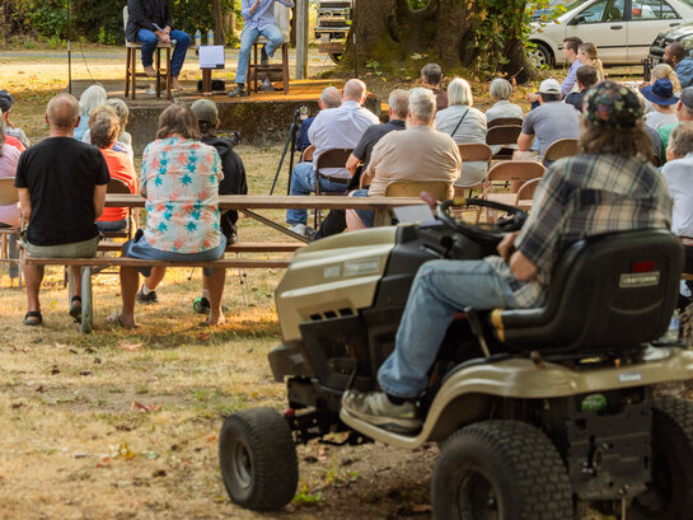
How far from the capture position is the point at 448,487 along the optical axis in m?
4.38

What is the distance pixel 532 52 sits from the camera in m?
24.2

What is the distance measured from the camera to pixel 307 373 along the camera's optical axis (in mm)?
5161

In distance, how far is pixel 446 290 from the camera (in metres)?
4.36

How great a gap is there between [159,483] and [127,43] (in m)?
13.4

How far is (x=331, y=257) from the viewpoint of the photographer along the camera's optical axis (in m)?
4.94

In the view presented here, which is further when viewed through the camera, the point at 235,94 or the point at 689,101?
the point at 235,94

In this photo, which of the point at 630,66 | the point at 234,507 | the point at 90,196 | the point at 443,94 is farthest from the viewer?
the point at 630,66

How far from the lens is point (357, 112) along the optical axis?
1152 cm

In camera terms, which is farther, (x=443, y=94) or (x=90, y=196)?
(x=443, y=94)

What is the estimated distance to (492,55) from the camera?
72.5ft

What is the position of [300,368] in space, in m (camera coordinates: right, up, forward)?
(-0.18, -0.43, 5.20)

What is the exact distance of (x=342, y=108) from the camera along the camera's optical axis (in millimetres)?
11473

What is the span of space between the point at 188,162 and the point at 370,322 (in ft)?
11.4

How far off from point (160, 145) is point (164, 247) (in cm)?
63

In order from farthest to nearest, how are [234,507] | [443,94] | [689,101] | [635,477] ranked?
[443,94], [689,101], [234,507], [635,477]

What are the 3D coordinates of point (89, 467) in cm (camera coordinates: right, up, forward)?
(-111, -89, 564)

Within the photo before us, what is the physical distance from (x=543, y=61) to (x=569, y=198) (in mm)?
23007

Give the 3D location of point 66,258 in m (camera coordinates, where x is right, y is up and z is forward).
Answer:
(-1.77, 0.01, 8.22)

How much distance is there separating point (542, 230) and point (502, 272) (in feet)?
0.82

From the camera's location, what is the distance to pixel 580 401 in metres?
4.26

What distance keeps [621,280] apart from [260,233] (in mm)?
8660

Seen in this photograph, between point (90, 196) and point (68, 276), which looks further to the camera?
point (68, 276)
